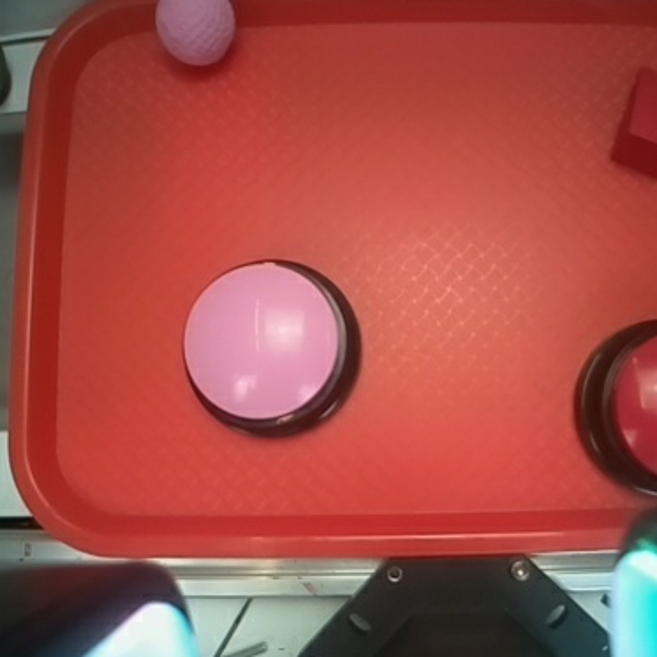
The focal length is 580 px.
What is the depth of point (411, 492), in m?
0.29
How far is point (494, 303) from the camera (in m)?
0.30
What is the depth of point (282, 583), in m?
0.30
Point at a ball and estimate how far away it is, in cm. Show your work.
Position in the image: (196, 20)
Endpoints: (155, 22), (235, 22)
Size in pixels = 235 - 155 = 80 px
Actual size ≈ 4.2 cm
Distance from the camera = focal length * actual size / size in pixels = 580 * 4.2 / 80 = 30.4 cm
